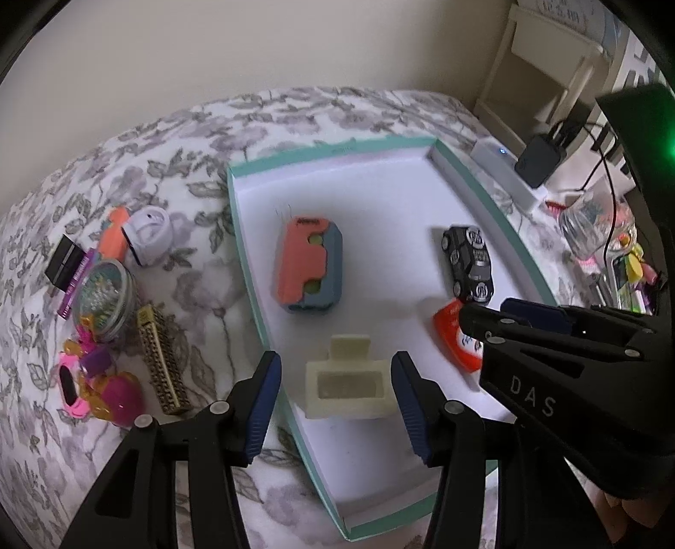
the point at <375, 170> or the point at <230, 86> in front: The point at <375, 170>.
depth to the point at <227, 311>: 7.1 inches.
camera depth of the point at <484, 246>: 7.5 inches.
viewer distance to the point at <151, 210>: 8.0 inches.
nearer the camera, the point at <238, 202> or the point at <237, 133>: The point at <238, 202>.
